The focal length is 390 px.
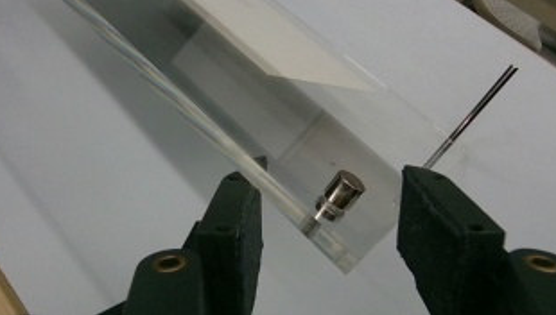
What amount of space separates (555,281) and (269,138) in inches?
7.92

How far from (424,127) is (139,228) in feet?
0.70

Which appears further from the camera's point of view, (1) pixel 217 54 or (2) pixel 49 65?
(1) pixel 217 54

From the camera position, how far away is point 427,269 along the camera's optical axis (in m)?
0.08

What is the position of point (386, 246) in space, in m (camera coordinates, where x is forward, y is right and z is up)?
(0.219, 0.062, -0.051)

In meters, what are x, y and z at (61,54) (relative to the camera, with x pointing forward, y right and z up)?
(0.261, -0.139, 0.067)

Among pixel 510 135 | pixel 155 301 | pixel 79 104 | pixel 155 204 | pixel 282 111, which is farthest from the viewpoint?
pixel 510 135

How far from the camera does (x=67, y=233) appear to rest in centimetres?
19.0

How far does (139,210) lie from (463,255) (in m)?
0.17

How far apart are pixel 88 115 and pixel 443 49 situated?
1.049ft

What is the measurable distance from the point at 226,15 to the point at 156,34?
66mm

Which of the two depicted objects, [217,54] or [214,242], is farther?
[217,54]

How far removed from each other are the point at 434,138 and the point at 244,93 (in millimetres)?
144

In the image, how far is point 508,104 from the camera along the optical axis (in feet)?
1.12

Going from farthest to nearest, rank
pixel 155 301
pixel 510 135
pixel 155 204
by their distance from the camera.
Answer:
pixel 510 135
pixel 155 204
pixel 155 301

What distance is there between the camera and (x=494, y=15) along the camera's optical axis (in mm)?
1684

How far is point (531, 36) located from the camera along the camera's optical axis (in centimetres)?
161.1

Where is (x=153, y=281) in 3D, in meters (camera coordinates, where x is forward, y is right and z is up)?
(0.063, -0.020, -0.020)

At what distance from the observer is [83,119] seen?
232mm

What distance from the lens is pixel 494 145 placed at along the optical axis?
0.979ft

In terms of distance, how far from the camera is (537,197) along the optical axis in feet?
0.89

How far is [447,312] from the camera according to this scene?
0.07 m

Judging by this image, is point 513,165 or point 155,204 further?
point 513,165
